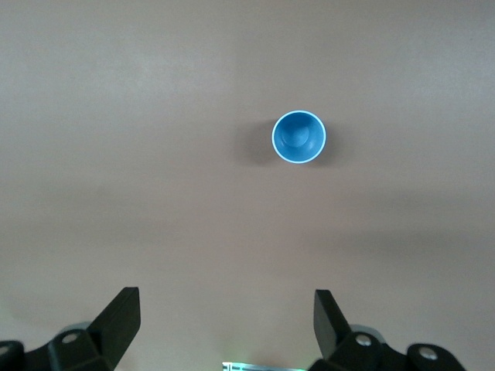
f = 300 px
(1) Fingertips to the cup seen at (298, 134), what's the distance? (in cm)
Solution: Close to 40.4 centimetres.
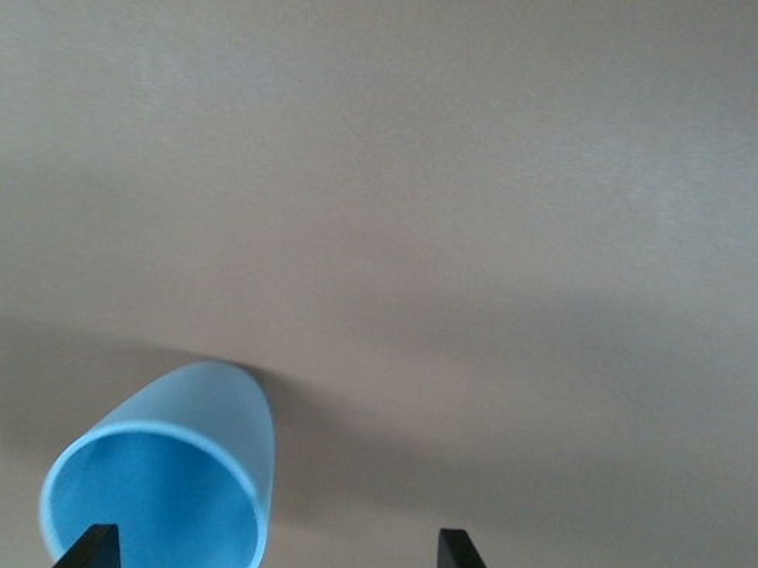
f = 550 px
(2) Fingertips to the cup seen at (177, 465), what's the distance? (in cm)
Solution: Close to 12.1 centimetres.
